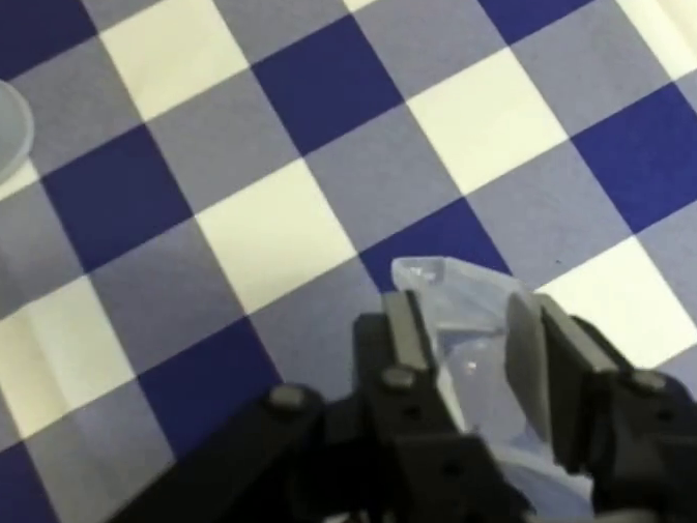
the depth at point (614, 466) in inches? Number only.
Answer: 4.3
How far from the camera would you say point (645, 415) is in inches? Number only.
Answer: 4.5
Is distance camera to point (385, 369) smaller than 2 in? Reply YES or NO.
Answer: NO
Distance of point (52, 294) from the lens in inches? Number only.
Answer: 10.6
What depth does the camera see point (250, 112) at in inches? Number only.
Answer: 11.2
